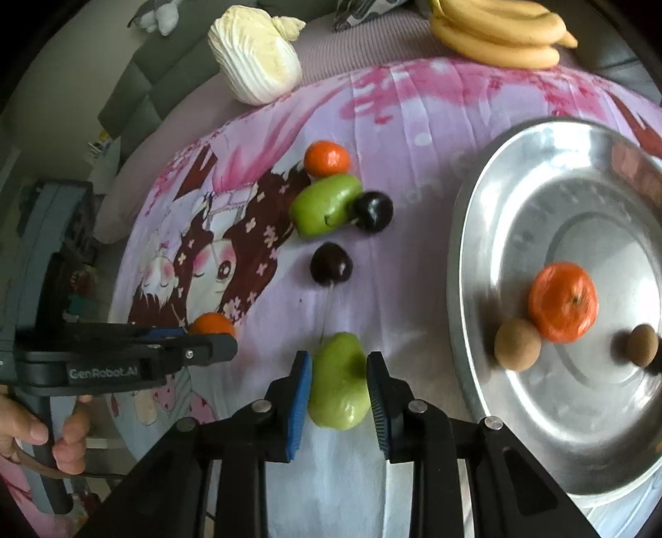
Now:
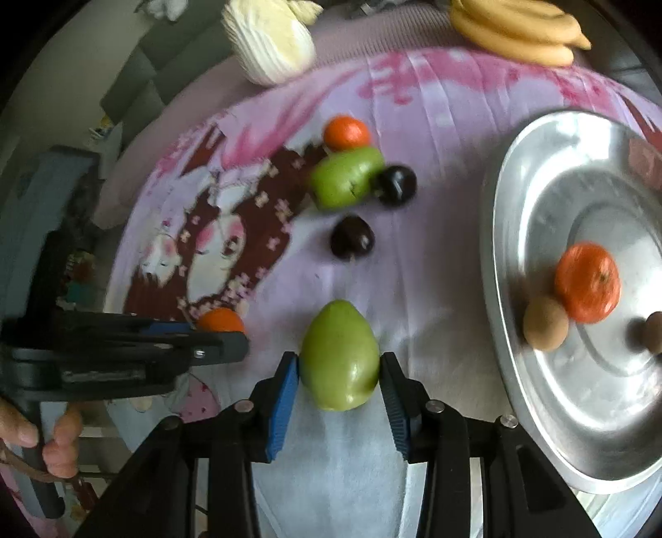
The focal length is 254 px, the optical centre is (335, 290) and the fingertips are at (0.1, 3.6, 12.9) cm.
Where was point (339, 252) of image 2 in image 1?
[319, 278]
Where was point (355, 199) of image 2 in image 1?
[331, 228]
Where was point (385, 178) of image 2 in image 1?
[361, 205]
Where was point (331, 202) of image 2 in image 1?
[311, 230]
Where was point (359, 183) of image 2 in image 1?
[334, 213]
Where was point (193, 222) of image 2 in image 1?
[189, 246]
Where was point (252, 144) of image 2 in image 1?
[242, 167]
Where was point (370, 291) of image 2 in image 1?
[348, 315]
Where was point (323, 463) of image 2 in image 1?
[312, 474]
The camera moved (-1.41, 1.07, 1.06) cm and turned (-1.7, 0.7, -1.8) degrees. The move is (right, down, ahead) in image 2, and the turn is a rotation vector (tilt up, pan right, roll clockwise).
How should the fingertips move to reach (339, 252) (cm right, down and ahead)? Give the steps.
Same point in image 1: (319, 278)
Lens distortion: small
With the camera's turn undone = (319, 278) rotated by (1.7, -0.7, 1.8) degrees = (316, 270)
Disparity in x = 316 − 339 = -23 px
Pixels from centre = 316 − 335 = -19 px
Depth = (focal length × move right − pixels from centre × move ahead) ÷ disparity = (254 × (-1.41) − (-19) × 1.06) ÷ (-23) = (-358.14 − (-20.14)) ÷ (-23) = -338 ÷ (-23) = 14.7 cm
Right of the camera = (x − centre x) × depth ÷ focal length = (339 − 335) × 14.7 ÷ 254 = 0.2 cm
Down from the camera = (y − centre y) × depth ÷ focal length = (252 − 290) × 14.7 ÷ 254 = -2.2 cm
From the fingertips = (right, down, depth) − fingertips = (0.2, -2.2, 14.7) − (0.1, 3.6, 12.9) = (0.1, -5.8, 1.8) cm
Between the fingers? no
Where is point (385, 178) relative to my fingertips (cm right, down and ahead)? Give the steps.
Same point in image 1: (361, 205)
Lens distortion: too large to triangulate
Estimated depth ≈ 14.0 cm
Right of the camera ≈ 3.0 cm
Down from the camera ≈ -6.8 cm
From the fingertips = (right, down, depth) − fingertips = (3.0, -6.8, 14.0) − (0.1, 3.6, 12.9) = (2.9, -10.4, 1.1) cm
Between the fingers? no
